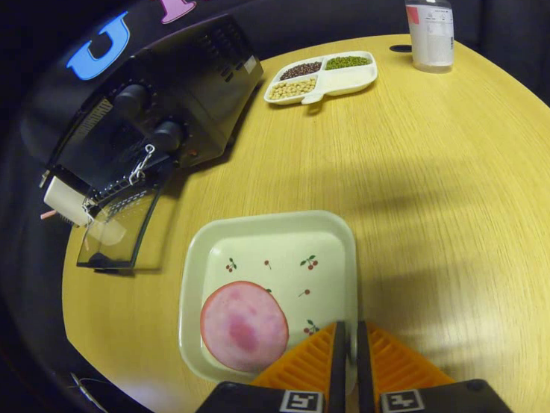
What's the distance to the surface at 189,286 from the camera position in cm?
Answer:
about 19.7 cm
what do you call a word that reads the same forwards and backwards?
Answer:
a palindrome
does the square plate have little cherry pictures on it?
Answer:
yes, it does
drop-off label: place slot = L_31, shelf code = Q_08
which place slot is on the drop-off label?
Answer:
L_31
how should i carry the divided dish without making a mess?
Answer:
keep it level and move slowly
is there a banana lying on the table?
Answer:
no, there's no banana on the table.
